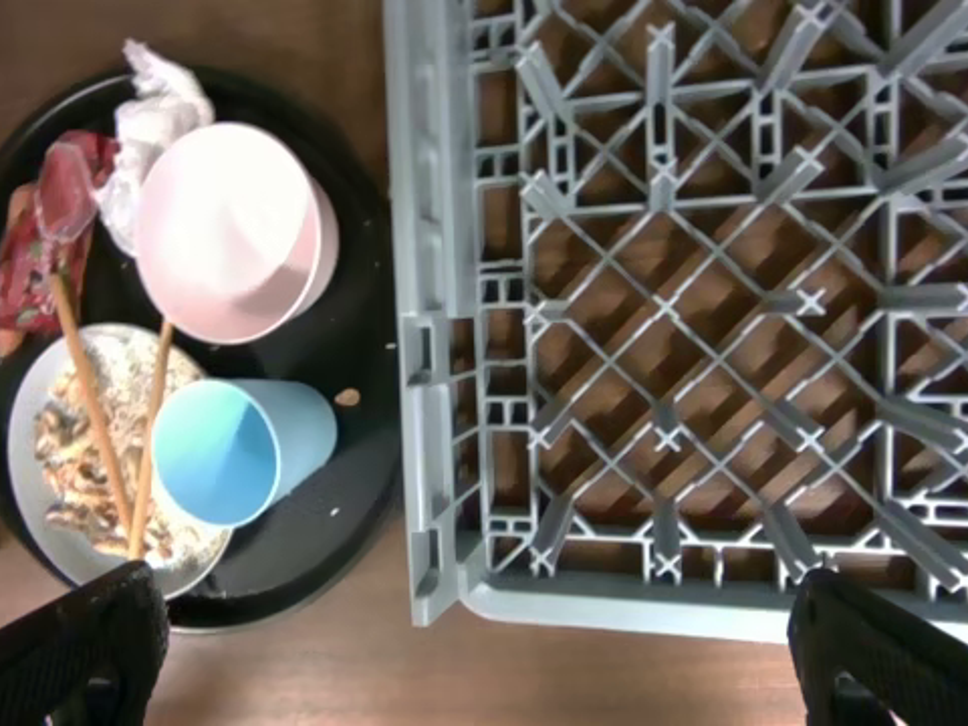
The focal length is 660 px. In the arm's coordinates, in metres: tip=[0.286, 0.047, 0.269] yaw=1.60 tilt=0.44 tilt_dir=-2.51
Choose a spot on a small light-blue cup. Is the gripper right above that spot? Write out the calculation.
Small light-blue cup: at (243, 432)
Going straight down, the gripper lands at: (601, 391)
Error right in the picture ≈ -0.198 m
Error up in the picture ≈ -0.026 m
Picture right, in the arm's axes = (cos(yaw), sin(yaw)) = (cos(1.60), sin(1.60)) = (-0.029, 1.000)
Picture up, in the arm's axes = (-sin(yaw), cos(yaw)) = (-1.000, -0.029)
Move = error right × picture right + error up × picture up = -0.198 × (-0.029, 1.000) + (-0.026) × (-1.000, -0.029) = (0.032, -0.197) m
New position = tip + move = (0.286, 0.047) + (0.032, -0.197) = (0.318, -0.150) m
Distance to move = √(0.032² + (-0.197)²) = 0.200 m
Lined up (within 0.02 m)? 0.200 ≥ 0.02, so no
